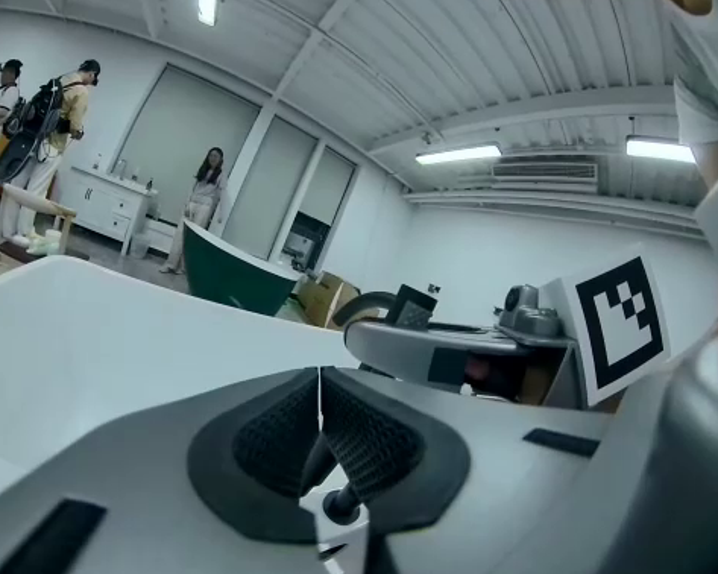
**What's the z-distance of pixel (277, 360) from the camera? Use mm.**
Around 655 millimeters.

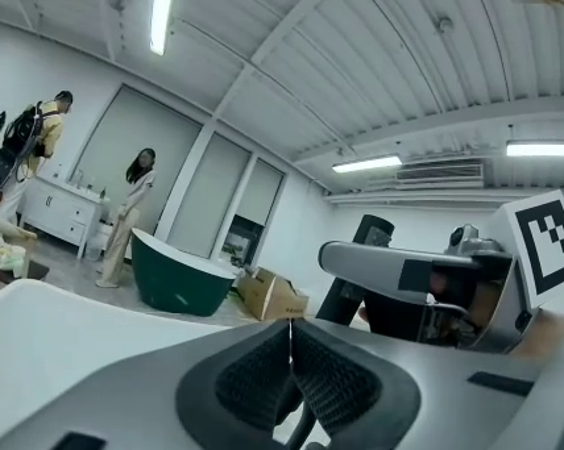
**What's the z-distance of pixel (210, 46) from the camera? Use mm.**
Around 1826 millimeters.

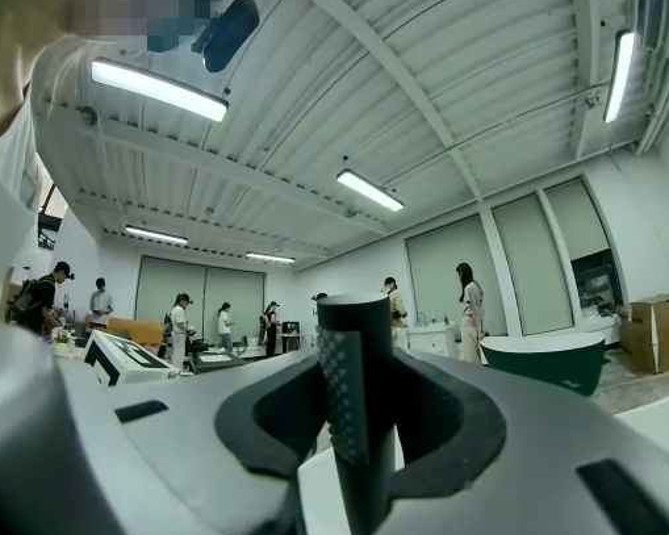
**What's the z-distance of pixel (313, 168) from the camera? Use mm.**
Around 2336 millimeters.

